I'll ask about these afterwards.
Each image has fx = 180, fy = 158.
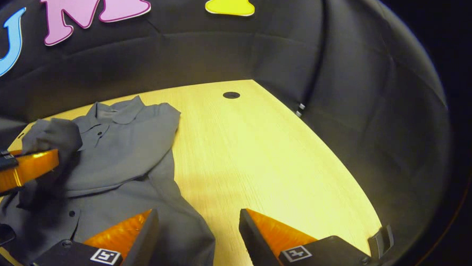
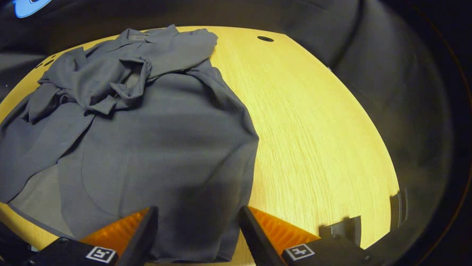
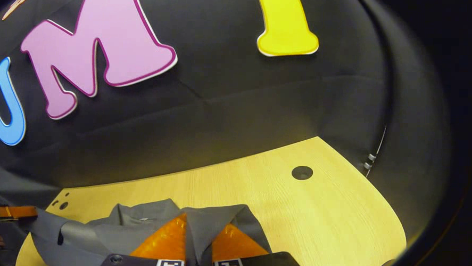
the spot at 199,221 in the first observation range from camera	19.6 cm
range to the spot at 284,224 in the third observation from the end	10.9 cm
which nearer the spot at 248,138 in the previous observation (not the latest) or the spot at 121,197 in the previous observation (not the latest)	The spot at 121,197 in the previous observation (not the latest)
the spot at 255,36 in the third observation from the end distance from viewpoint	55.1 cm
